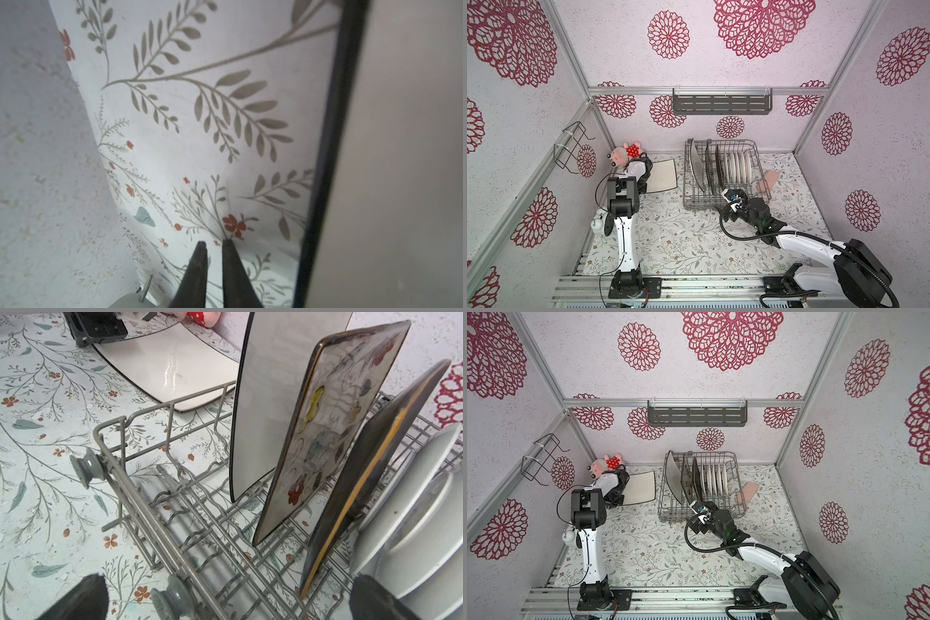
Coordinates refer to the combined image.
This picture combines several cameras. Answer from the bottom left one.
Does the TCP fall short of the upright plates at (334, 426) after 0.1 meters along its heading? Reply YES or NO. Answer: YES.
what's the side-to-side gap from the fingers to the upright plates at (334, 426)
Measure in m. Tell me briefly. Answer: Close to 0.117 meters right.
